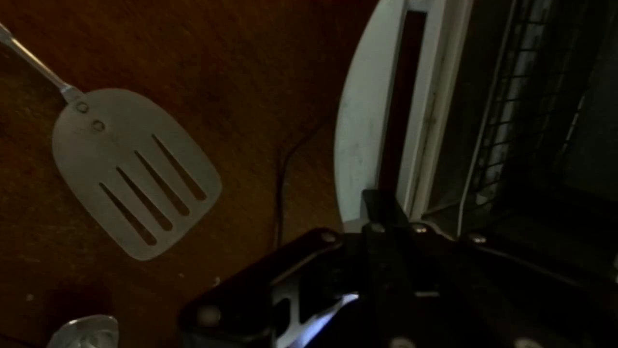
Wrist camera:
The surface at (28, 35) and the slotted spatula at pixel (110, 150): which is further from the camera? the slotted spatula at pixel (110, 150)
The surface at (9, 76) and the surface at (179, 39): which is further from the camera? the surface at (179, 39)
The surface at (332, 235) and the surface at (30, 57): which is further from the camera? the surface at (30, 57)
